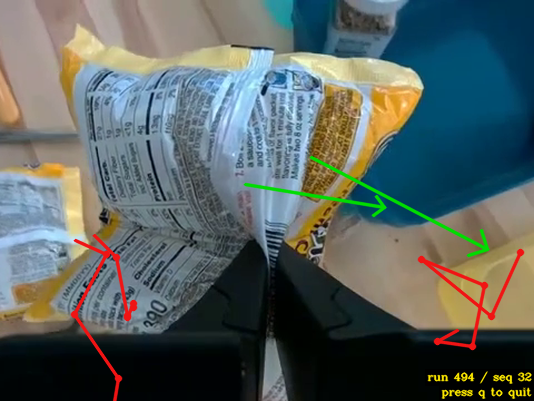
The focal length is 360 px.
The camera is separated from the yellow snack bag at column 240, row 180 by 9cm.
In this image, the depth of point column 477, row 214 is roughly 30cm.
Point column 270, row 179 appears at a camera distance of 9cm.
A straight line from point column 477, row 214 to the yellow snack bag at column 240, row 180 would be 28cm long.
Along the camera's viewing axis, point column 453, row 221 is 30cm out.
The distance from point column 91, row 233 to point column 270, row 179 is 24cm.
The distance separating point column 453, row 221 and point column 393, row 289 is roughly 7cm.
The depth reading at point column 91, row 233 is 28cm.
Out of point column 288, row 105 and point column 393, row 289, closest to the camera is point column 288, row 105.
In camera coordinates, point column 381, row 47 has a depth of 25cm.
